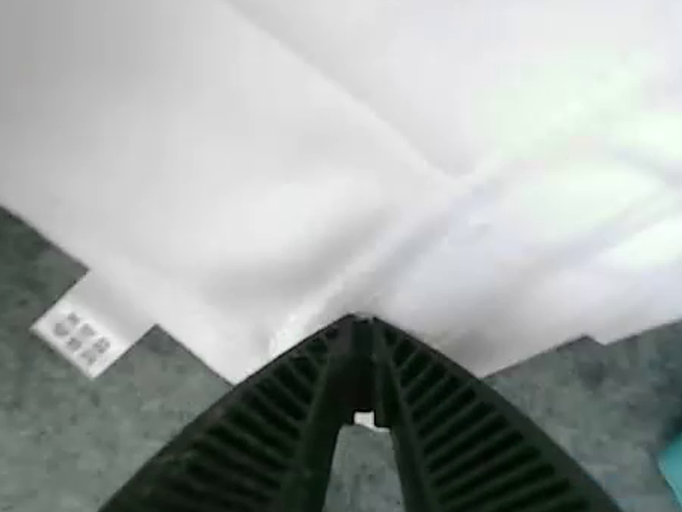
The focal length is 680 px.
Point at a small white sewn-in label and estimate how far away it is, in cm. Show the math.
Position in the image: (79, 333)
Edges: (63, 296), (121, 354)
Span in pixels = √((121 − 63)² + (354 − 296)²) = 82 px
Physical span ≈ 1.8 cm
Distance from the camera = focal length × physical span ÷ span in pixels = 680 × 1.8 ÷ 82 = 14.9 cm
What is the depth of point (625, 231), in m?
0.132
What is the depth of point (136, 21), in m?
0.120
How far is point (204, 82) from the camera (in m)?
0.125
